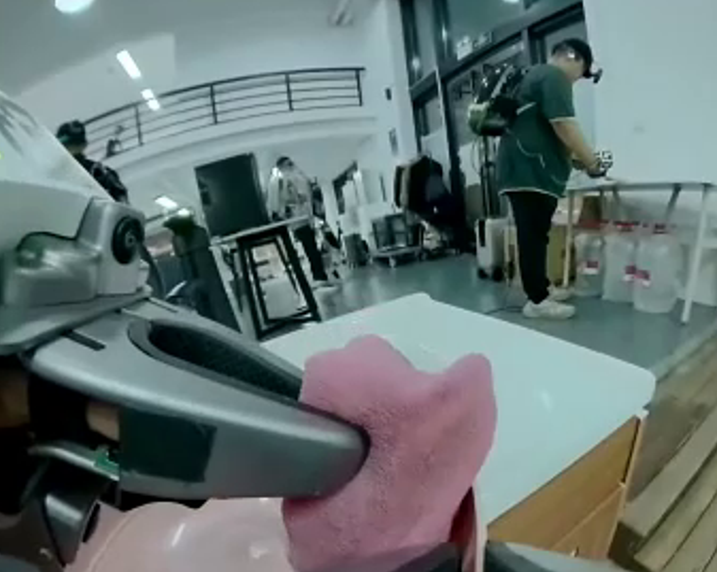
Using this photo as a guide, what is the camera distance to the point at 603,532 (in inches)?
7.54

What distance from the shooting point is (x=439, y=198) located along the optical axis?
4.61 metres

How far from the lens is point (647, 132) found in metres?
1.77

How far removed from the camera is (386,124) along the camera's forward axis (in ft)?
18.50

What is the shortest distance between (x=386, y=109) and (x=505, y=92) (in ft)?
14.49

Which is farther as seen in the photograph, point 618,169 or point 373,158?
point 373,158

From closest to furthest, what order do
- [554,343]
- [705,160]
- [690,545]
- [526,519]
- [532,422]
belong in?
[526,519] → [532,422] → [554,343] → [690,545] → [705,160]

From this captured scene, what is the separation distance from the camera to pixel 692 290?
1.12 m

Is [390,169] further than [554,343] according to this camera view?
Yes

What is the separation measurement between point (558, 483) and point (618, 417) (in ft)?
0.24

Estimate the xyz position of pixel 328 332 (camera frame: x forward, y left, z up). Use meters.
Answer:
(0.479, 0.044, -0.065)

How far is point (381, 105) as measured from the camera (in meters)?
5.66

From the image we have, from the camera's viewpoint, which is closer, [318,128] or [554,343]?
[554,343]

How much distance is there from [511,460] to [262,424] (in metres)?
0.16

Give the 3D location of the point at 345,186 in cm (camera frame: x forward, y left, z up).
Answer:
(617.1, 26.5, 178.8)

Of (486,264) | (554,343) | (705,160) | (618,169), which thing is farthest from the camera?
(486,264)

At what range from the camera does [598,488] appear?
0.563 ft

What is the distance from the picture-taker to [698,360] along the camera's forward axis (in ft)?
3.14

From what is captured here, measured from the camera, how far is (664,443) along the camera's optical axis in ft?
2.05

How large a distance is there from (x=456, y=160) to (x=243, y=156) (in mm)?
3217

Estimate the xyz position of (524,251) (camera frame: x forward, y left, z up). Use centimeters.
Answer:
(168.9, -89.7, 23.2)

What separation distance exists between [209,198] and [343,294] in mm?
1716

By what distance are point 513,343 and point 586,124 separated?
2932mm
